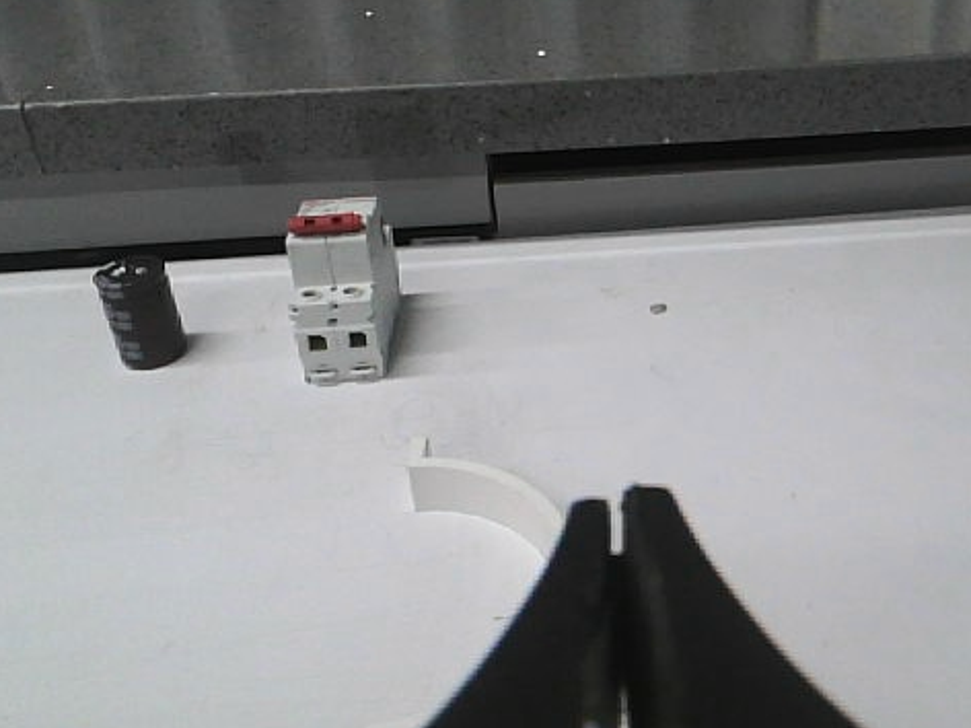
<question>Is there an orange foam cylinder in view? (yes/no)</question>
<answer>No.</answer>
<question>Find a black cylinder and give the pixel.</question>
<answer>(x=142, y=313)</answer>
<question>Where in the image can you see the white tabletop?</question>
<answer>(x=947, y=443)</answer>
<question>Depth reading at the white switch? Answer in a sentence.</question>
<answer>I'd estimate 0.447 m.</answer>
